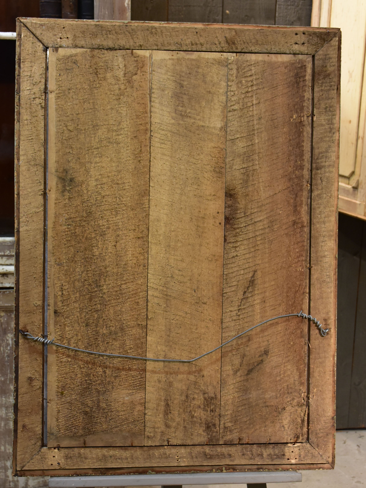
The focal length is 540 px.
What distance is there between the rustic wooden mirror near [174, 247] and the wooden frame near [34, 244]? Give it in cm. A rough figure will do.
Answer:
About 28 cm.
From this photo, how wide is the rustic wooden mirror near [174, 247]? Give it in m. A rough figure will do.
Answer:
About 0.64 m.
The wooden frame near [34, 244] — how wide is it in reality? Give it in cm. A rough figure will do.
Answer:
About 64 cm.
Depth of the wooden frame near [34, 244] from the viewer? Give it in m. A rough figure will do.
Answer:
About 1.07 m.
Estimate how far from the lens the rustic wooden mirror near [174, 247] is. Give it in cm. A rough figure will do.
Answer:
About 109 cm.
